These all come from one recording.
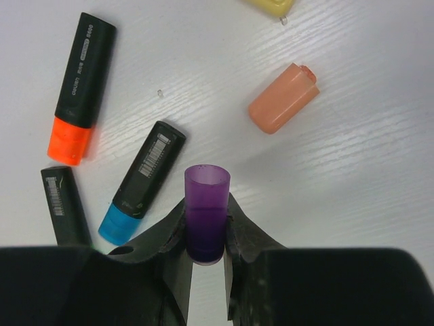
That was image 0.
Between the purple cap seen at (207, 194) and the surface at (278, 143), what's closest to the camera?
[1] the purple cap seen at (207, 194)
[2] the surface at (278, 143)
1
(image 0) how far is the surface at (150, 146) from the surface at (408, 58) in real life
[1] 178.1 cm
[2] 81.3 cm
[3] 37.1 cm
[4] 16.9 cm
4
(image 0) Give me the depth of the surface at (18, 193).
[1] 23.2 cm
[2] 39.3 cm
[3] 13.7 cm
1
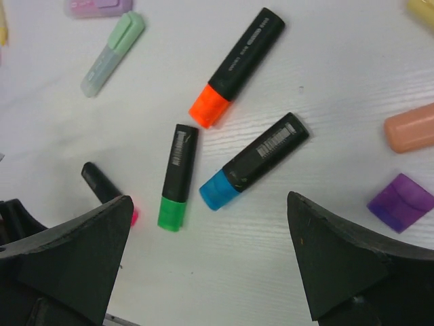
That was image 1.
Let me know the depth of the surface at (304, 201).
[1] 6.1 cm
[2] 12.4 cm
2
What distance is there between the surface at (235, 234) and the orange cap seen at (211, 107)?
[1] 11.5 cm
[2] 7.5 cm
1
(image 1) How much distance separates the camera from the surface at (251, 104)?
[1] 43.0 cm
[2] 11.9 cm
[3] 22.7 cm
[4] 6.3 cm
3
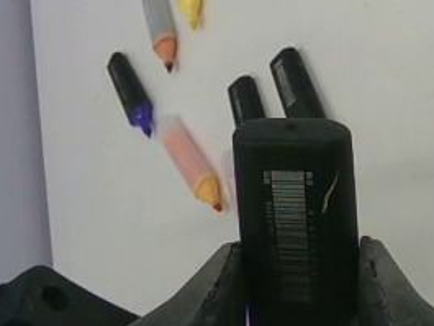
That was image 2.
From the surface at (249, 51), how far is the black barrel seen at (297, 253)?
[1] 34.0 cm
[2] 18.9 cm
1
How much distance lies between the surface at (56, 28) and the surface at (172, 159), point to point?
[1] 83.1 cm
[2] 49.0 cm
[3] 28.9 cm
3
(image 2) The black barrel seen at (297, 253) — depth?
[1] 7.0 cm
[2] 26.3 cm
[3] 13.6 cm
3
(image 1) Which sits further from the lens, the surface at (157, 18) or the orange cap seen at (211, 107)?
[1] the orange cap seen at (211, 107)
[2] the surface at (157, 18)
2
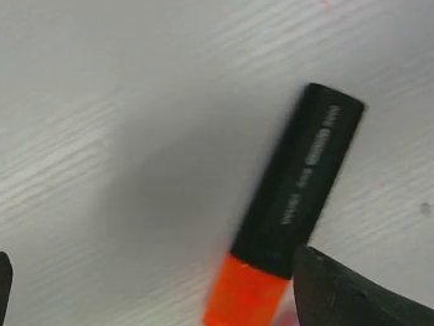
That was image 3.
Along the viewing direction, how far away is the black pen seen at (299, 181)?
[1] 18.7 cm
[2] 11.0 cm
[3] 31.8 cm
1
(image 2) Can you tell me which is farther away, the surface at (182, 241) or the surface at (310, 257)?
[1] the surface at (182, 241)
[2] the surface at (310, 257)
1
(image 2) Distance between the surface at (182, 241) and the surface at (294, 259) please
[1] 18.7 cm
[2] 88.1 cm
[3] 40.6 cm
3
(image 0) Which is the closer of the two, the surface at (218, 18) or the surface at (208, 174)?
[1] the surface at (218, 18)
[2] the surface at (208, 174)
2
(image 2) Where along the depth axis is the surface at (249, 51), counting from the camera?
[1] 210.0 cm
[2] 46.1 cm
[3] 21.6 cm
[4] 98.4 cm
2
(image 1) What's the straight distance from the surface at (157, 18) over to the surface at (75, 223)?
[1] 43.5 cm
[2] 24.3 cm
2
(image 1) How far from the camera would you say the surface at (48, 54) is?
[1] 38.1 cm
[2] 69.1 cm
1
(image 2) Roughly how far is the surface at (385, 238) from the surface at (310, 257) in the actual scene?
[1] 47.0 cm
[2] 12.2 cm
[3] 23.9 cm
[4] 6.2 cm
3
